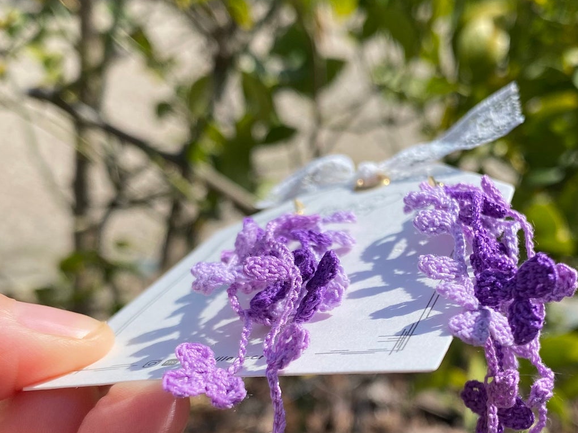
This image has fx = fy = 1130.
**Question:** Depth of the ribbon tail seen at (465, 132) from the viewer? Answer in a sentence.
**Answer:** It's 22.1 centimetres away.

**Question:** what's the real distance the crochet earring seen at (503, 340) to the white ribbon bow seen at (411, 157)
Tell me briefly.
**Answer:** Best guess: 6.0 centimetres.

**Question:** Tell me how far it is between the white earring card seen at (337, 339) and the ribbon tail seen at (465, 132). Tell me briefly.
**Answer:** Close to 5.7 centimetres.

**Question:** How far away does the white earring card seen at (337, 339) sit from the point where this was shot? Tell me briefly.
**Answer:** Roughly 18.8 centimetres from the viewpoint.

**Question:** Need depth of the white ribbon bow seen at (411, 157) from the camera. Answer in a sentence.
**Answer:** It's about 22.7 centimetres away.

